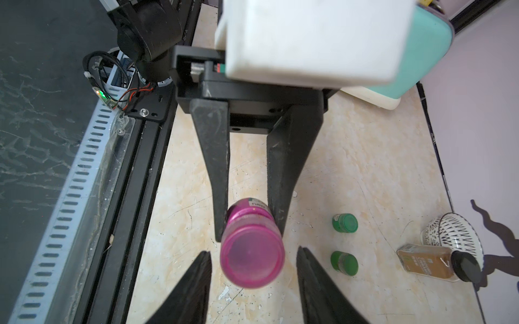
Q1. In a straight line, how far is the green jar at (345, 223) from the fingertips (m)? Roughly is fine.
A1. 0.31 m

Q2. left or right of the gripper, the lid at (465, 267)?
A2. right

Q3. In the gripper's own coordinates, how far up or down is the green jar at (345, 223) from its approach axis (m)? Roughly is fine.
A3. down by 0.17 m

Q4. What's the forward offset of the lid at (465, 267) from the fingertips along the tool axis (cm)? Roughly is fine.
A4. 13 cm

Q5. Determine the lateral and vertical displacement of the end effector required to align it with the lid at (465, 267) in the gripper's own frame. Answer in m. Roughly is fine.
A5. right by 0.35 m; down by 0.20 m

